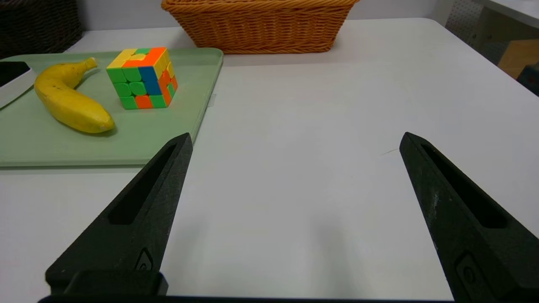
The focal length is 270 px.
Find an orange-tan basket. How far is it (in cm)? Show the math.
Position in the image: (242, 26)
Edge pixels: (182, 26), (340, 26)
Size in pixels = 340 - 182 = 158 px
Actual size: about 24.1 cm
Depth = focal length * actual size / size in pixels = 270 * 24.1 / 158 = 41.2 cm
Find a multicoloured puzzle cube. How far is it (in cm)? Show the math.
Position in the image: (139, 70)
Edge pixels: (111, 80), (175, 76)
Size in pixels = sqrt((175 - 111)^2 + (80 - 76)^2) = 64 px
Actual size: about 7.4 cm
Depth = focal length * actual size / size in pixels = 270 * 7.4 / 64 = 31.2 cm
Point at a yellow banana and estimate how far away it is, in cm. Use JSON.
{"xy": [76, 110], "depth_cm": 28.6}
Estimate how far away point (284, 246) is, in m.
0.196
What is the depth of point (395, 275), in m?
0.177
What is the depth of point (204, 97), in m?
0.340
